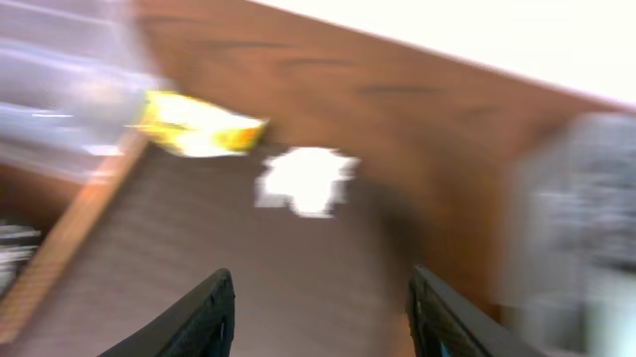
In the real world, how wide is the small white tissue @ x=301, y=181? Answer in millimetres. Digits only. 85
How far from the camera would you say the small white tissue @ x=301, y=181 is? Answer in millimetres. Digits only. 338
